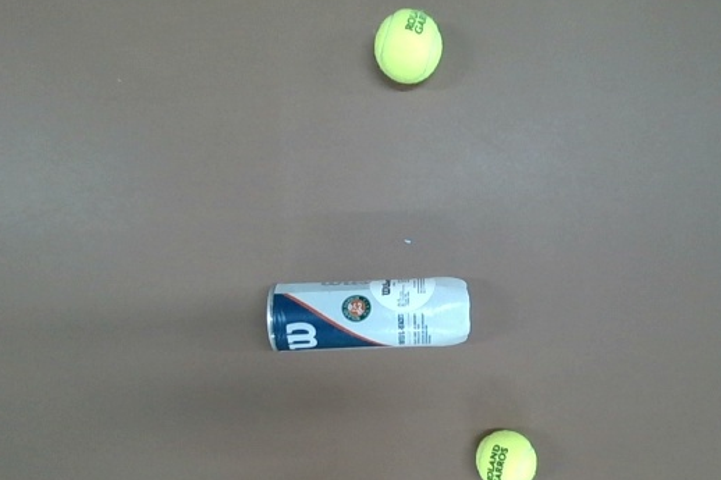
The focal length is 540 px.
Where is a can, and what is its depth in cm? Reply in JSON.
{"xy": [426, 310], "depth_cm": 55.6}
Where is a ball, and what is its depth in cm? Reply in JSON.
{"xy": [407, 39], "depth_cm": 51.5}
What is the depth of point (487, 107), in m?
0.582
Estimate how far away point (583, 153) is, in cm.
58.8
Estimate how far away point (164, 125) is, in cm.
59.5
